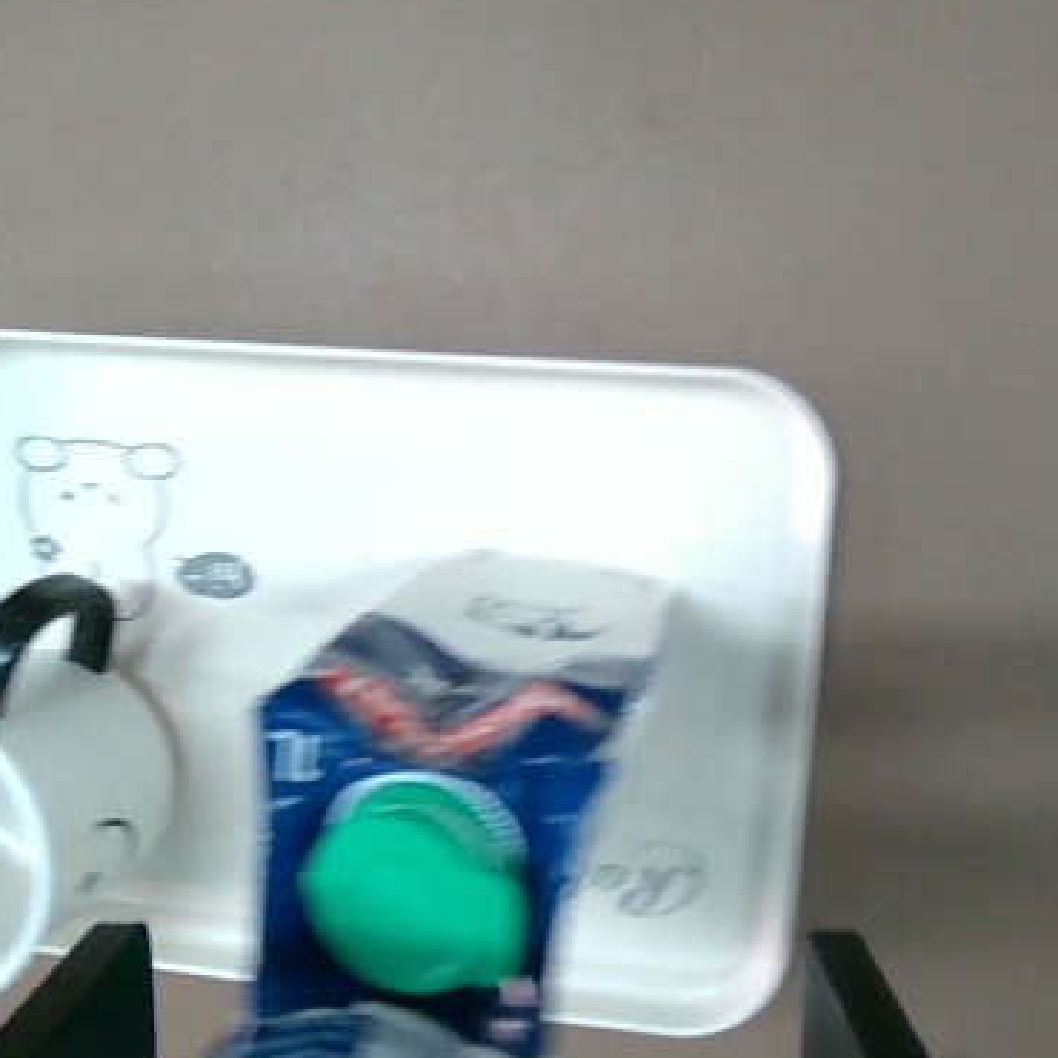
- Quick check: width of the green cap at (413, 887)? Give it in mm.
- 36 mm.
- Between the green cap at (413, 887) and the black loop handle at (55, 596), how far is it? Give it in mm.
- 213 mm.
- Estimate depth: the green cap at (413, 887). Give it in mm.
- 174 mm.
